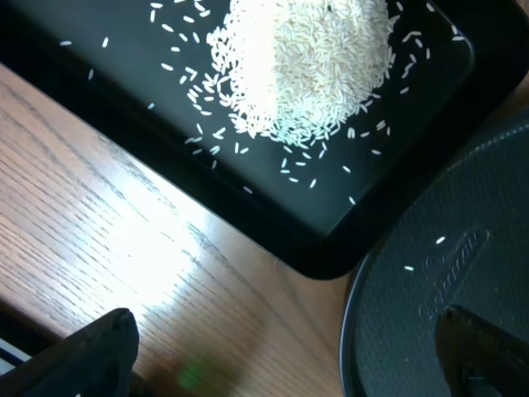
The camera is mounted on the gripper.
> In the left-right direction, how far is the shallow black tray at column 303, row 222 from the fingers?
0.011 m right
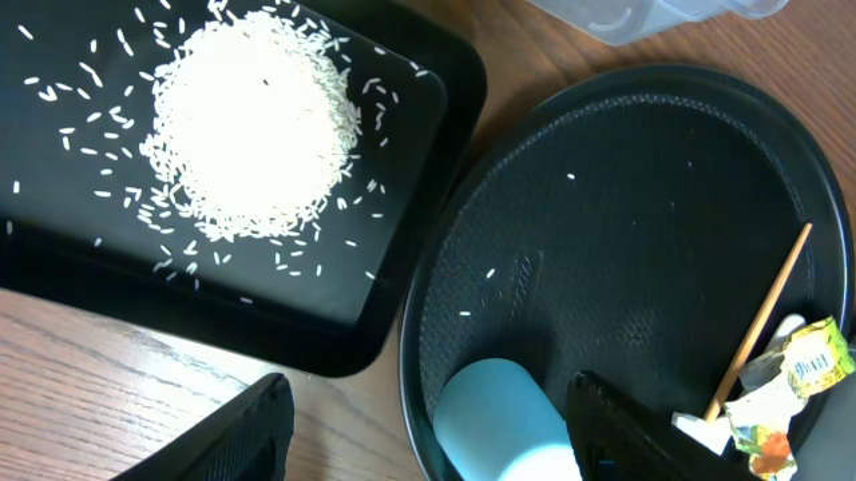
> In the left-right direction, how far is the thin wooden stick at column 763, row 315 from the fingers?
0.260 m right
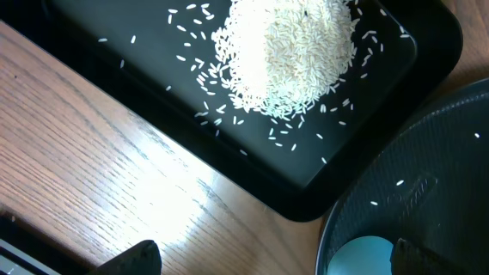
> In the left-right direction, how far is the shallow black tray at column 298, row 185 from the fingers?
0.020 m right
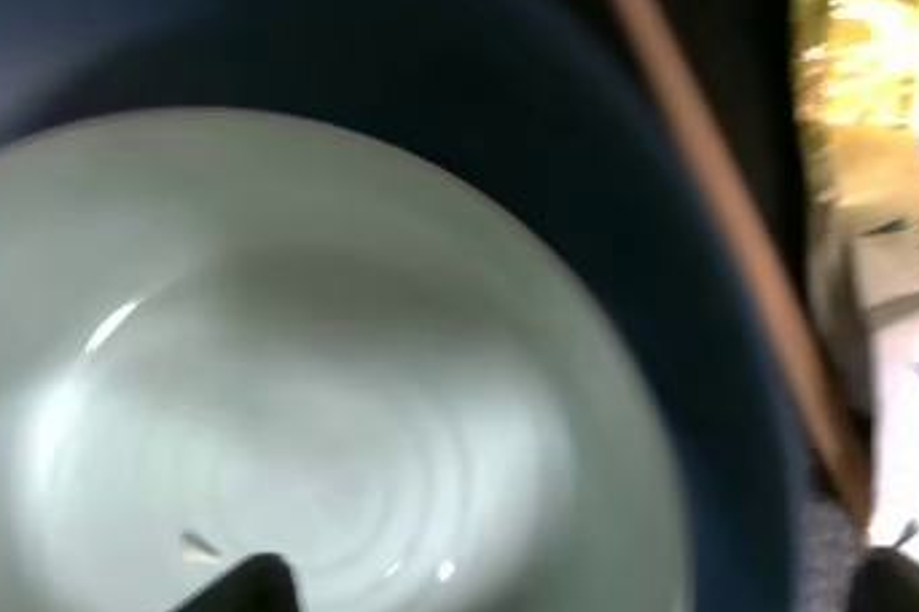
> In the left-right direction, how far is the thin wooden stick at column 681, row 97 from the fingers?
0.019 m right
